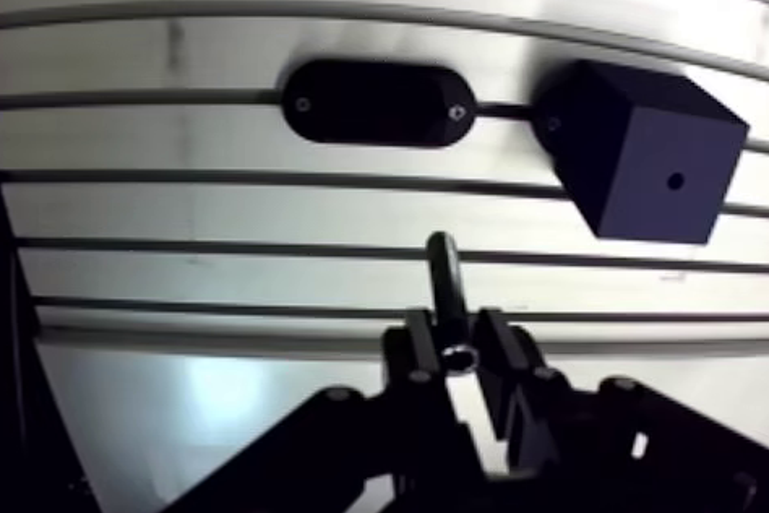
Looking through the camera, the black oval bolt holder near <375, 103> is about 31 cm away.
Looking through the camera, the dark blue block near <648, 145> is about 27 cm away.
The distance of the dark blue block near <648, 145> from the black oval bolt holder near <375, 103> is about 14 cm.
